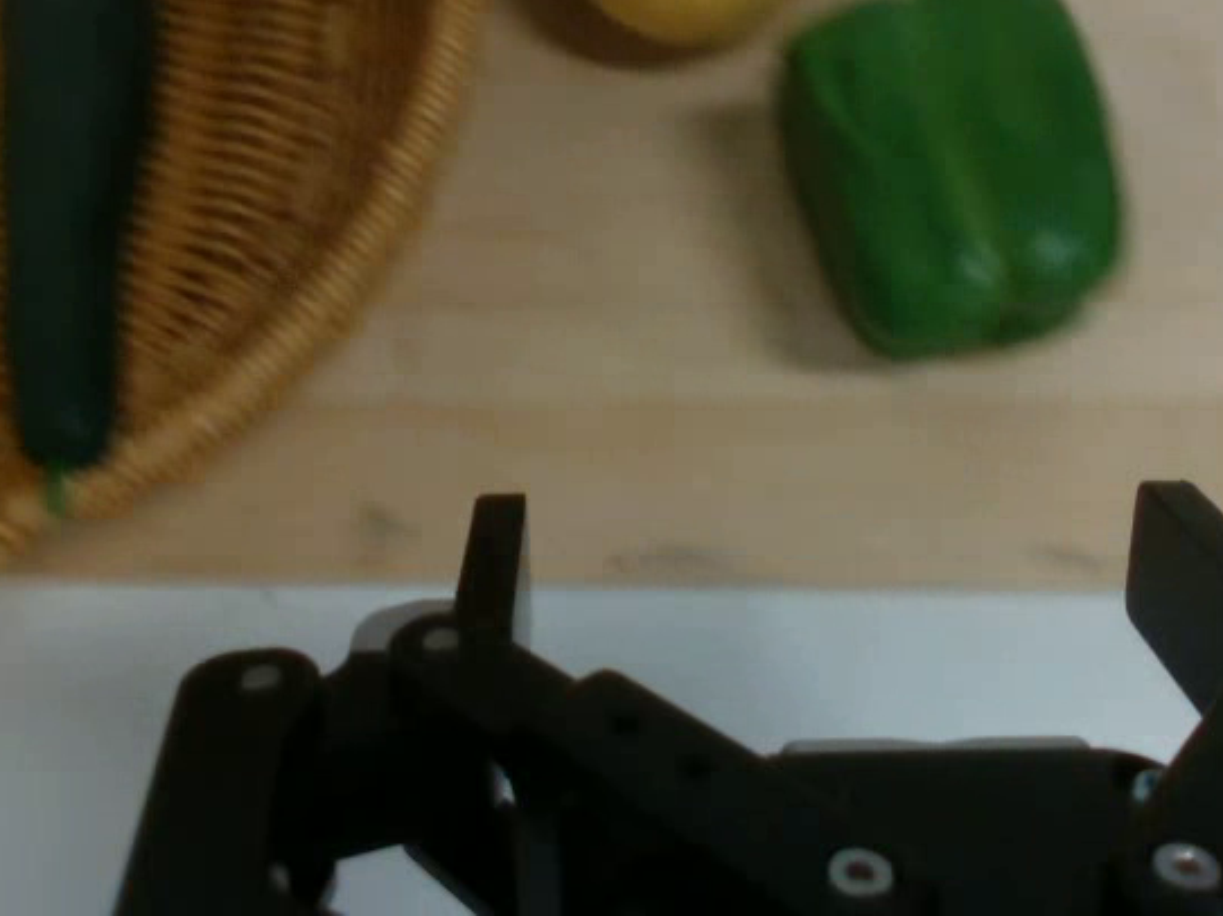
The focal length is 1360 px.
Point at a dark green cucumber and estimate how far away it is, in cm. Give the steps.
Location: (77, 23)
Edge pixels: (2, 152), (142, 146)
Apparent size = √((142 - 2)² + (152 - 146)²) = 140 px
Actual size ≈ 3.4 cm
Distance = focal length · actual size / apparent size = 1360 · 3.4 / 140 = 33.0 cm
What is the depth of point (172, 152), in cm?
35.8
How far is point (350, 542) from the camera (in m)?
0.329
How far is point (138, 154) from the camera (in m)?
0.343
